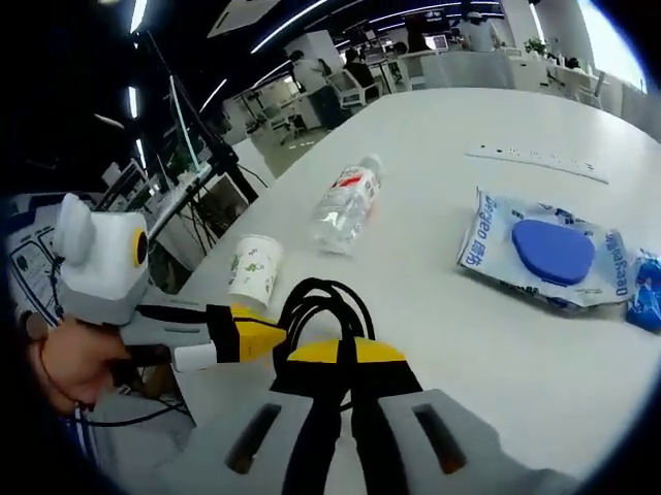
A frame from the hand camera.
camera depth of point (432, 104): 55cm.
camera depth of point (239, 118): 420cm.
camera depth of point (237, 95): 389cm.
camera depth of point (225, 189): 174cm.
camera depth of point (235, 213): 204cm.
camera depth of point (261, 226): 41cm.
